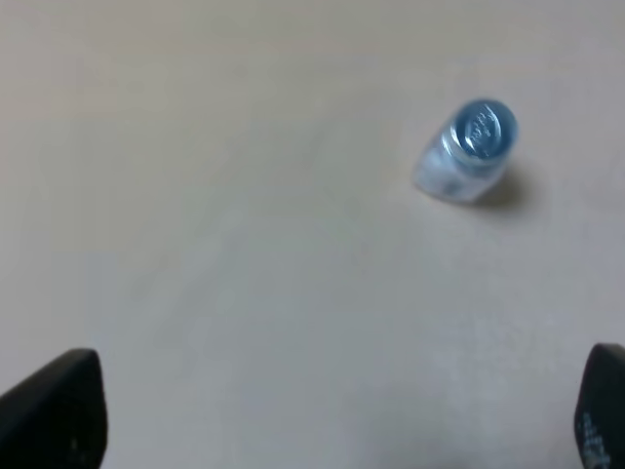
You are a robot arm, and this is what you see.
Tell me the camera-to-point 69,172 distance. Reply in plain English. About 37.7 centimeters.
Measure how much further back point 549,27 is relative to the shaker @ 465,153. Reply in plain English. Around 8.4 centimeters, I think.
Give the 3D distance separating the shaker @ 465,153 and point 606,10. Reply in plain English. 16.7 centimeters or so.
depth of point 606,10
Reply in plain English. About 39.1 centimeters from the camera.
